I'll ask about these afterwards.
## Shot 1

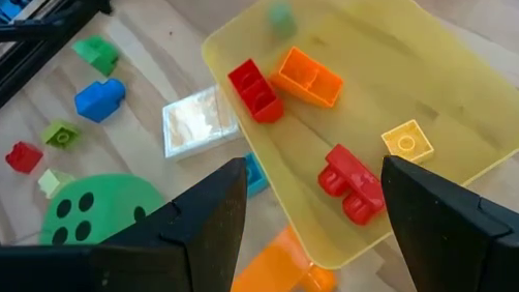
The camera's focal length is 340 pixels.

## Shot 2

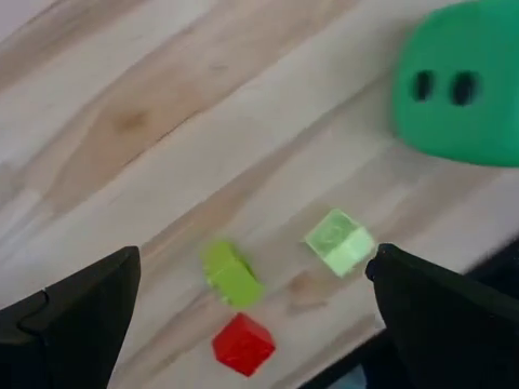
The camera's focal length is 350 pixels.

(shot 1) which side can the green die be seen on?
Left.
